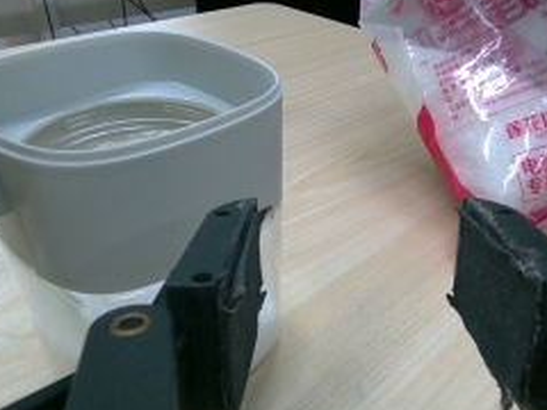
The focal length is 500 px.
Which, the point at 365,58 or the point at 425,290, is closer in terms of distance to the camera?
the point at 425,290

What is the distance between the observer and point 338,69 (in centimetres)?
43.5

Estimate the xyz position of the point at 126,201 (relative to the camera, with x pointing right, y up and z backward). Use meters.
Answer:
(-0.031, 0.001, -0.108)

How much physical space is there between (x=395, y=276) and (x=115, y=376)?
17.6 centimetres

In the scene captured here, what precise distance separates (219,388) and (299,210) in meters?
0.19

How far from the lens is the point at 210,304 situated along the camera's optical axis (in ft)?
0.23

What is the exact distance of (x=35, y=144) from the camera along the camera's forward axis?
0.470 ft

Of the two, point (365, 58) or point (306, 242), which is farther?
point (365, 58)

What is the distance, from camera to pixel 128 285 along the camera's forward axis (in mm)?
119

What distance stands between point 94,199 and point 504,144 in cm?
19.9

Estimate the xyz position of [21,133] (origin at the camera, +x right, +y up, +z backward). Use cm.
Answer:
(-6.9, 2.0, -14.1)

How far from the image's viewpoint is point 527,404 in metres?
0.07

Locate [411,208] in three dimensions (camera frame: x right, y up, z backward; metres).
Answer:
(0.075, -0.002, -0.262)

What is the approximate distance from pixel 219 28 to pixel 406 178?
1.074ft

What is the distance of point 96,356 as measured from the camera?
6.2cm

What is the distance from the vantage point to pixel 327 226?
0.814 ft

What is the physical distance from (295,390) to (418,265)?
87 millimetres

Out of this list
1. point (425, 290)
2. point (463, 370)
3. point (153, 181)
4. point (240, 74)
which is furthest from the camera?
point (425, 290)

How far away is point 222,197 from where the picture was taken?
4.77 inches

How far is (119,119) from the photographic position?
160mm

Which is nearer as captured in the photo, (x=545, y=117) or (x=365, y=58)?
(x=545, y=117)

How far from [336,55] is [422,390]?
1.183 feet

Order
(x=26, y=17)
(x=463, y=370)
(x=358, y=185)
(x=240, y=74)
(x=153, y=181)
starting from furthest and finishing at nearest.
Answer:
(x=26, y=17)
(x=358, y=185)
(x=463, y=370)
(x=240, y=74)
(x=153, y=181)
